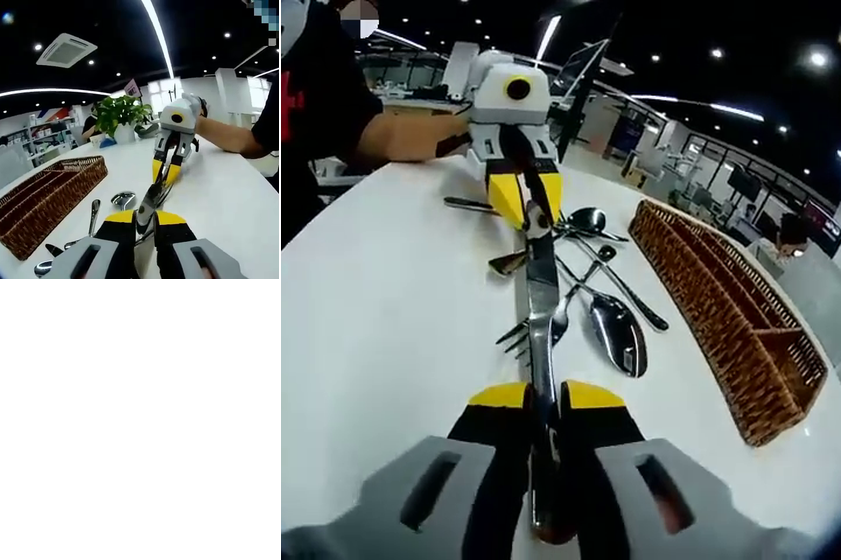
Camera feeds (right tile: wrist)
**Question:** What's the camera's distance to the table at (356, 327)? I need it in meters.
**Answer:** 0.110 m.

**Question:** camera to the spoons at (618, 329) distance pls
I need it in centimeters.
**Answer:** 17.5 cm.

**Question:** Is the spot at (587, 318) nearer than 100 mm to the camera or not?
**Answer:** No.

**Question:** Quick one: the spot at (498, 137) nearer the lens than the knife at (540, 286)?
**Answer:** No.

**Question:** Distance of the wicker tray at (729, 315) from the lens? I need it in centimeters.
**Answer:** 18.2 cm.

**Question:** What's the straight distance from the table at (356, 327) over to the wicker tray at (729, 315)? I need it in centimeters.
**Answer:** 28.6 cm.

